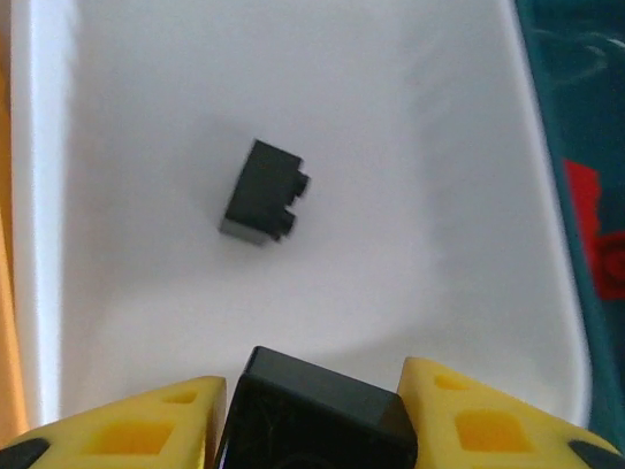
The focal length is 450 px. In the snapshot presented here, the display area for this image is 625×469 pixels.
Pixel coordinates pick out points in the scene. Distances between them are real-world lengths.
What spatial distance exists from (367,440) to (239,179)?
0.109 metres

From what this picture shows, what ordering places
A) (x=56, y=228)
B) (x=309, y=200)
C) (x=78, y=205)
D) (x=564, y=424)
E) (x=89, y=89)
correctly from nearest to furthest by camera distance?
(x=564, y=424) < (x=56, y=228) < (x=78, y=205) < (x=89, y=89) < (x=309, y=200)

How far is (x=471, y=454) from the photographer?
2.34 inches

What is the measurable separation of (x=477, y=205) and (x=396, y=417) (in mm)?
129

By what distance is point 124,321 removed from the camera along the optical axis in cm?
16.3

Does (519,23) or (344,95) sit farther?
(344,95)

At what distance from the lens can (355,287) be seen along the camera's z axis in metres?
0.196

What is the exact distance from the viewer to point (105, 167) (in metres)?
0.168

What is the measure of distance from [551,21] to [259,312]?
0.223 m

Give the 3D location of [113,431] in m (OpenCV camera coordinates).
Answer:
(-0.029, 0.029, 0.065)

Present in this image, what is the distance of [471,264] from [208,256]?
10.7 centimetres

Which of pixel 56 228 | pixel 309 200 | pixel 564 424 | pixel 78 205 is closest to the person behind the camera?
pixel 564 424

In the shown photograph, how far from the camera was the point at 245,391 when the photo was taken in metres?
0.071

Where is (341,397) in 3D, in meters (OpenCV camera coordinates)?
(0.005, 0.026, 0.073)

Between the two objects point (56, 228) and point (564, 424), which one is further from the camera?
point (56, 228)

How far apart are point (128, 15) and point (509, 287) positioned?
7.34 inches

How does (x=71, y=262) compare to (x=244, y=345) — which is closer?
(x=71, y=262)

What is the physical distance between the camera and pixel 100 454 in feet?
0.199

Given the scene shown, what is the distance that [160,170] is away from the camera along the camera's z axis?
0.179 meters

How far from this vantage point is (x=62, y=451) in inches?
2.35

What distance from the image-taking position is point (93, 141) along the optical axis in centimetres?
16.6

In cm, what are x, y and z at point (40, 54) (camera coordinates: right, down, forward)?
(-7.4, -4.9, 12.0)

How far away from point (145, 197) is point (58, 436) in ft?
0.407
